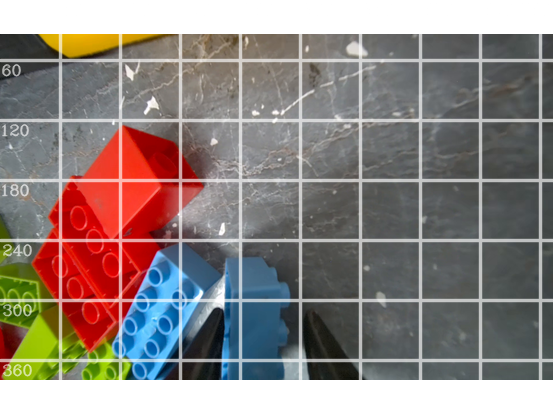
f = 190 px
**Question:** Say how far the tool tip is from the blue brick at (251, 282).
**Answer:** Around 2.7 cm.

